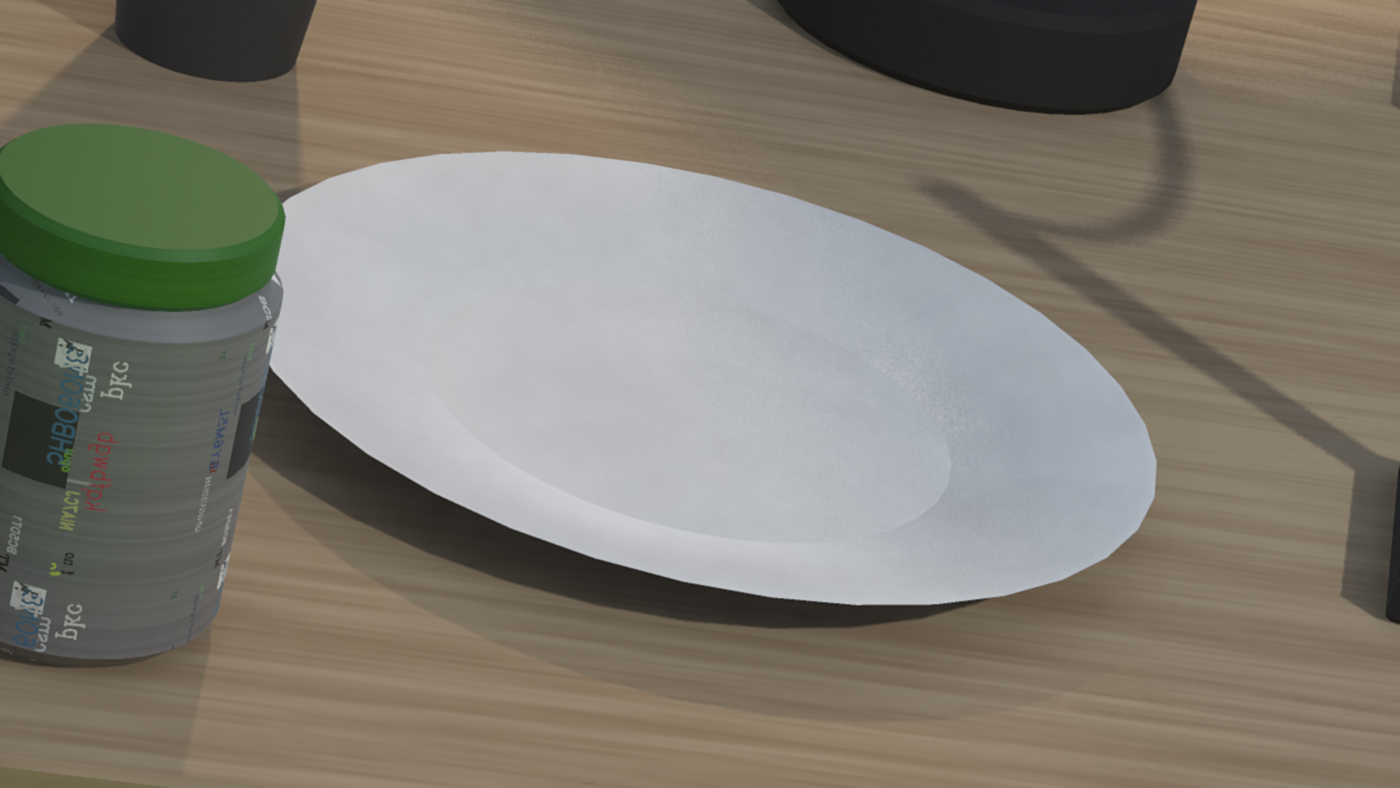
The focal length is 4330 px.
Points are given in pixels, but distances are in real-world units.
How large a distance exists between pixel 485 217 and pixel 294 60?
0.121m

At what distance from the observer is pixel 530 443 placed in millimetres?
1104

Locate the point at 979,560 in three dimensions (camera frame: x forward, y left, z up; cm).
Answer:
(108.3, -7.0, -4.2)

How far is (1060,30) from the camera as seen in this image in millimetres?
1388

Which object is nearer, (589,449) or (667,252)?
(589,449)

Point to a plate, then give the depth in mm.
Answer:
(704,379), 1161 mm

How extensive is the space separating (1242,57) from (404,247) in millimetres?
426

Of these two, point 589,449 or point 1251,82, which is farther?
point 1251,82

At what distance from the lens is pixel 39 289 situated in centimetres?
92.5

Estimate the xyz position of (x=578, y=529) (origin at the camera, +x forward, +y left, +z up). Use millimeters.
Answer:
(1047, 29, -33)

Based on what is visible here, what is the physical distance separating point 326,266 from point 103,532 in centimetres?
21.6

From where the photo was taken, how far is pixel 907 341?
47.33 inches

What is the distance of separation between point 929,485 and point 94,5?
32.8 centimetres

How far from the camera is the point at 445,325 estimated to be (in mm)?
1154

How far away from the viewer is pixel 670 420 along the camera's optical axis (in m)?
1.135

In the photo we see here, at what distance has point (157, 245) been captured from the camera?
92.0 centimetres

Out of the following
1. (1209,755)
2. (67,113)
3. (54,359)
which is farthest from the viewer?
(67,113)

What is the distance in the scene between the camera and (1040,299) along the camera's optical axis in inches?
50.04
